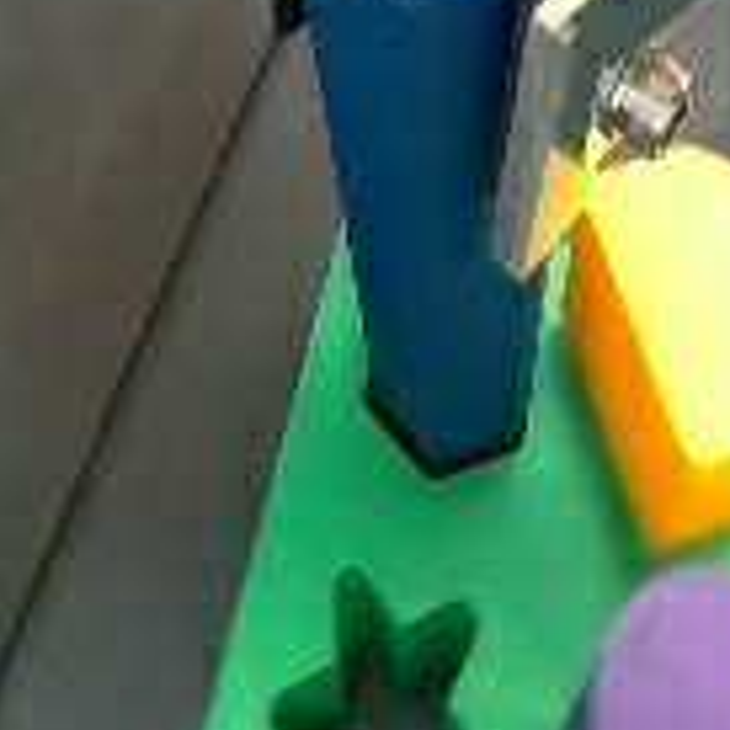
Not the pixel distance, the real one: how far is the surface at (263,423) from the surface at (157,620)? About 6.3 cm apart.
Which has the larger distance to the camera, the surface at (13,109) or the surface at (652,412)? The surface at (13,109) sits farther back.
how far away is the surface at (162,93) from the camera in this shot Roughly 33.0 cm.
